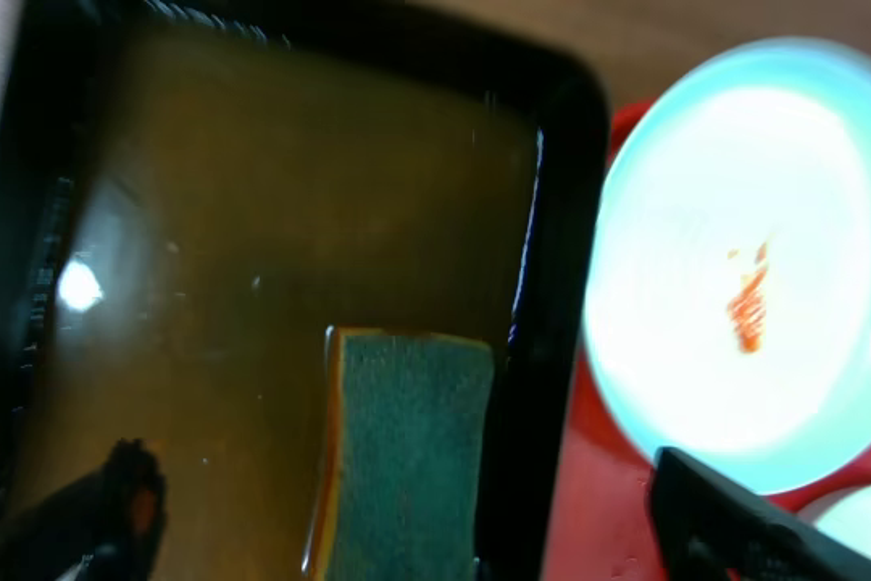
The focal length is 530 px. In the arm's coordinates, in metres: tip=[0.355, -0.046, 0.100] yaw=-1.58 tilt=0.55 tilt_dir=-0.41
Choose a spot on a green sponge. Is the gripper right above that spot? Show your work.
Green sponge: pixel (410, 389)
Spot straight below the gripper: (345, 403)
Gap right in the picture ~ 0.022 m
Gap up in the picture ~ 0.003 m
Picture right, in the arm's axes = (cos(yaw), sin(yaw)) = (cos(-1.58), sin(-1.58)) = (-0.009, -1.000)
Picture up, in the arm's axes = (-sin(yaw), cos(yaw)) = (1.000, -0.009)
Move = gap right * picture right + gap up * picture up = 0.022 * (-0.009, -1.000) + 0.003 * (1.000, -0.009) = (0.003, -0.022) m
New position = tip + move = (0.355, -0.046) + (0.003, -0.022) = (0.358, -0.068) m
Length of the move = sqrt(0.003**2 + (-0.022)**2) = 0.022 m
Lined up (within 0.02 m)? 0.022 >= 0.02, so no
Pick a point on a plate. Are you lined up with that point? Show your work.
Plate: pixel (754, 317)
Spot straight below the gripper: (345, 403)
Gap right in the picture ~ 0.186 m
Gap up in the picture ~ 0.030 m
Picture right, in the arm's axes = (cos(yaw), sin(yaw)) = (cos(-1.58), sin(-1.58)) = (-0.009, -1.000)
Picture up, in the arm's axes = (-sin(yaw), cos(yaw)) = (1.000, -0.009)
Move = gap right * picture right + gap up * picture up = 0.186 * (-0.009, -1.000) + 0.030 * (1.000, -0.009) = (0.028, -0.186) m
New position = tip + move = (0.355, -0.046) + (0.028, -0.186) = (0.383, -0.232) m
Length of the move = sqrt(0.028**2 + (-0.186)**2) = 0.188 m
Lined up (within 0.02 m)? 0.188 >= 0.02, so no
